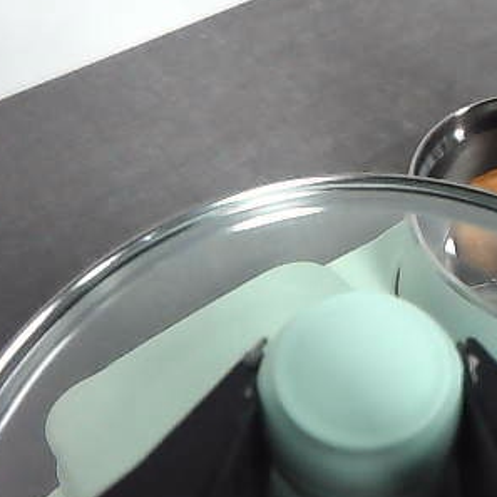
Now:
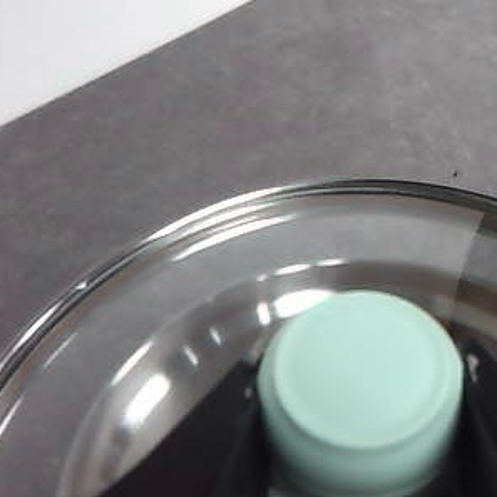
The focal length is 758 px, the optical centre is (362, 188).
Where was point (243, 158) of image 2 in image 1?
[472, 32]
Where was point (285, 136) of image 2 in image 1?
out of view
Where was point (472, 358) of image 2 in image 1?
on the gripper
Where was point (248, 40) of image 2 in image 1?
out of view
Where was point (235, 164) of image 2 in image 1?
[466, 36]
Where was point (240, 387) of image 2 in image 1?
on the gripper
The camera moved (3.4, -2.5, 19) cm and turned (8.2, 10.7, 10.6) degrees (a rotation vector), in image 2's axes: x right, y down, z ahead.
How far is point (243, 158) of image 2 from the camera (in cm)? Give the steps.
Same point in image 1: (472, 32)
Lens distortion: small
With the camera's turn undone = (472, 32) rotated by (-8.2, -10.7, -10.6) degrees = (310, 139)
Parallax in x = 310 - 243 = 67 px
Pixels from centre = 310 - 362 = -52 px
Depth = (focal length * move right - pixels from centre * move ahead) / parallax = (758 * 3.4 - (-52) * 19) / 67 = (2577.2 - (-988)) / 67 = 3565.2 / 67 = 53.2 cm
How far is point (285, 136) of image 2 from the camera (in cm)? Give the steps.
Same point in image 1: out of view, so can't triangulate
Depth by eye ≈ 55.1 cm
